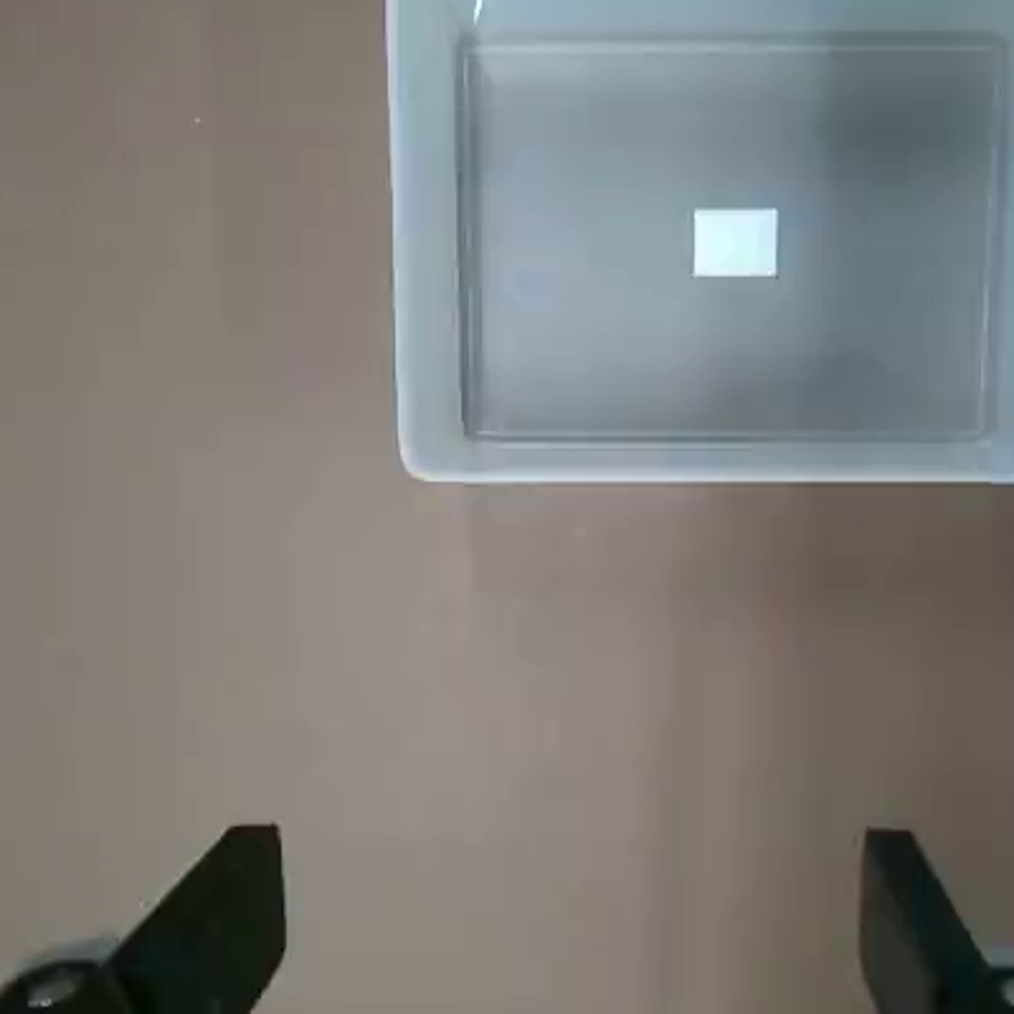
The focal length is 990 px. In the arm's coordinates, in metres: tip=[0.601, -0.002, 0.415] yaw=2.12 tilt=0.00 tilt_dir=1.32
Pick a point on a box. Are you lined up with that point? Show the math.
Box: at (738, 455)
Going straight down, the gripper lands at: (626, 520)
Gap right in the image: about 0.060 m
Gap up in the image: about 0.041 m
Image right, in the arm's axes = (cos(yaw), sin(yaw)) = (cos(2.12), sin(2.12)) = (-0.522, 0.853)
Image up, in the arm's axes = (-sin(yaw), cos(yaw)) = (-0.853, -0.522)
Move = gap right * image right + gap up * image up = 0.060 * (-0.522, 0.853) + 0.041 * (-0.853, -0.522) = (-0.066, 0.030) m
New position = tip + move = (0.601, -0.002) + (-0.066, 0.030) = (0.535, 0.028) m
Distance to move = sqrt((-0.066)^2 + 0.030^2) = 0.072 m
Lined up (within 0.02 m)? 0.072 >= 0.02, so no
